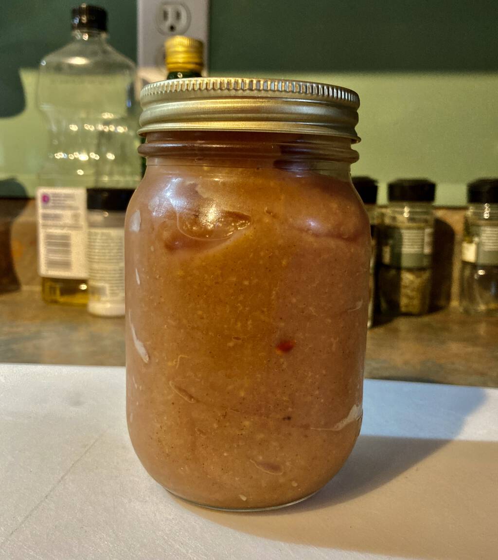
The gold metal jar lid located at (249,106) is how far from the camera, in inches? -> 11.9 inches
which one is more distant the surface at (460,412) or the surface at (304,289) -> the surface at (460,412)
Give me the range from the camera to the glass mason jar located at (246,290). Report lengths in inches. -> 12.2 inches
